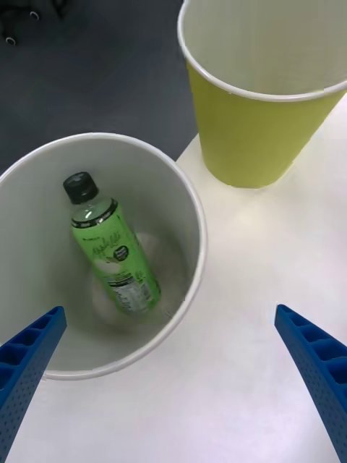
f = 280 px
camera-to-black cap distance = 29 centimeters
the bottle @ (113, 253) / the black cap @ (79, 187) distance = 8 centimeters
the black cap grasp width = 3 centimeters
the bottle width = 6 centimeters
the bottle depth = 32 centimeters
